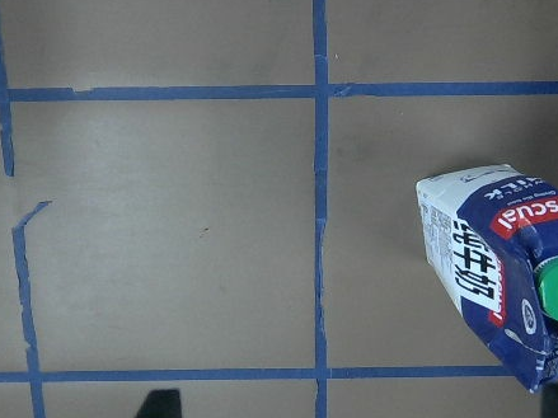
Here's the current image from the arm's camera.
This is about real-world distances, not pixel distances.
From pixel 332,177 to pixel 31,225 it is 244 millimeters.
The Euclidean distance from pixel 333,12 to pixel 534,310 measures 261 millimeters.
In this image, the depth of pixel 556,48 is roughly 432 millimeters.
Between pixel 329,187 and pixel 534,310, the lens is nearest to pixel 534,310.
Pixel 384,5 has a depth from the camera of 431 millimeters.
